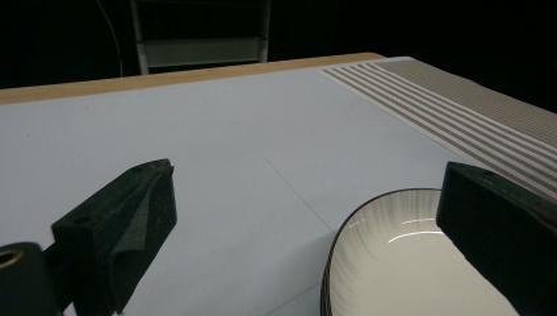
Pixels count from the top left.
> Depth-wise, which is further back, the plate located at 409,263 or point 117,17?
point 117,17
> I want to know how far point 385,133 is from the camera. No need to be exact.
roughly 15 in
> So how far away from us is point 453,80 in this picture? No need to be exact.
roughly 22 in
> What's the as-the-crow-flies distance from the plate located at 409,263 to point 111,42? No need to be exact.
roughly 66 in
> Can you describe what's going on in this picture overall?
Two dark gripper fingers reach in from the left and right over a table with a white surface, and a pale dish with a dark rim sits at the lower right. A striped piece of material lies along the right side of the table. The background is mostly dark, with a light-coloured frame standing behind the table.
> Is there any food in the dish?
No, it looks empty.
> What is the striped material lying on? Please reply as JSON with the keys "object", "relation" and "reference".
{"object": "striped material", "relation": "on", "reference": "table"}
